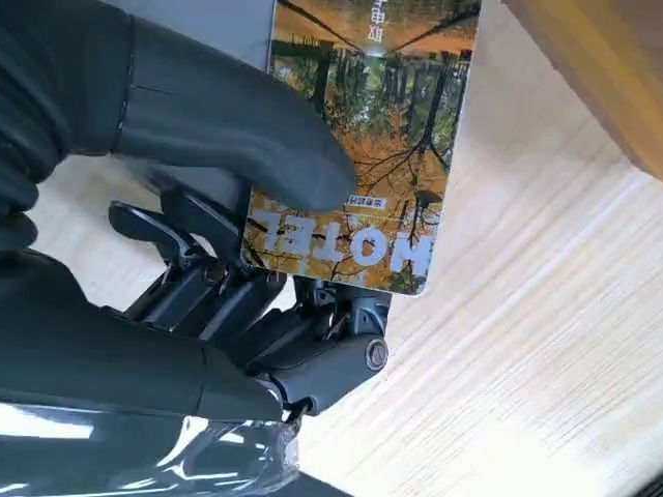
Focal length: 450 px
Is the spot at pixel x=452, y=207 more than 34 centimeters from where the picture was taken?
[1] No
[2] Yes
[1]

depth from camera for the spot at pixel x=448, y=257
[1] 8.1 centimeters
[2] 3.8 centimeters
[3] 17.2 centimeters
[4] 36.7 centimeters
[3]

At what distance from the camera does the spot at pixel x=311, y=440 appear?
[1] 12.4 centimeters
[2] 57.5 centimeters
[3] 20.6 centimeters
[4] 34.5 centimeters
[3]

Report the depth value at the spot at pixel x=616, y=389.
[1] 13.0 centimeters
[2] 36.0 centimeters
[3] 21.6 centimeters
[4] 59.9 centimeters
[3]

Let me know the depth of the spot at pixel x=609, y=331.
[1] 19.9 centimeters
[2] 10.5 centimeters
[1]

